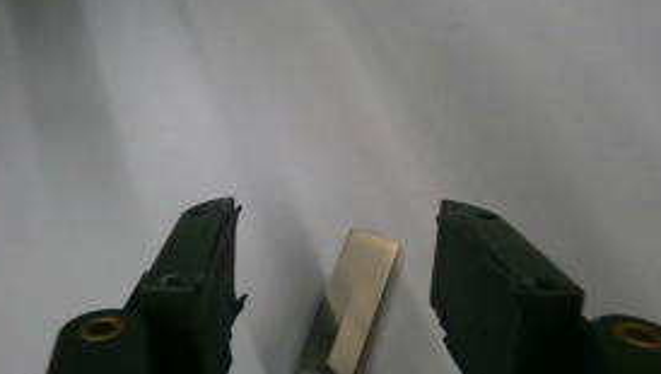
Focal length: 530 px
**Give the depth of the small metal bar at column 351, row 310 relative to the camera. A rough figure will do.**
119 millimeters.

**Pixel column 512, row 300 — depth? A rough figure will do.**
70 millimeters.

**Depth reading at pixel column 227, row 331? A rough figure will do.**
89 millimeters.

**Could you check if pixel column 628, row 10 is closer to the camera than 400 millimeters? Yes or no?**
Yes.

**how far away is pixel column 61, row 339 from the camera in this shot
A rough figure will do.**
60 millimeters.

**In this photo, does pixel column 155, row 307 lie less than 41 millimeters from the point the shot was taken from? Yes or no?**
No.

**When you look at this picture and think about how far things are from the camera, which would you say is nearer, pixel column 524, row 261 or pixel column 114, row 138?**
Pixel column 524, row 261.

